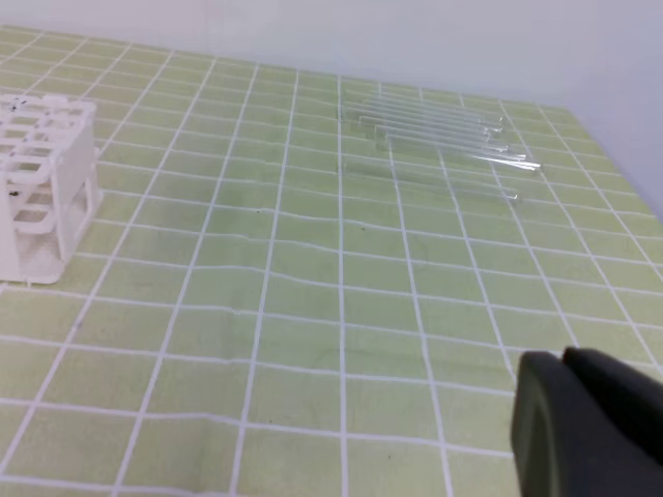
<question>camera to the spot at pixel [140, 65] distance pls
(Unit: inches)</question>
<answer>26.5 inches.</answer>
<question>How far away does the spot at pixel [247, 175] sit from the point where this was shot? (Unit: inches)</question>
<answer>19.8 inches.</answer>
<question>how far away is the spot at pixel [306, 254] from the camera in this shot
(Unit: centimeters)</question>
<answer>42.1 centimeters.</answer>
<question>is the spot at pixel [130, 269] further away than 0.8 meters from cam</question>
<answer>No.</answer>
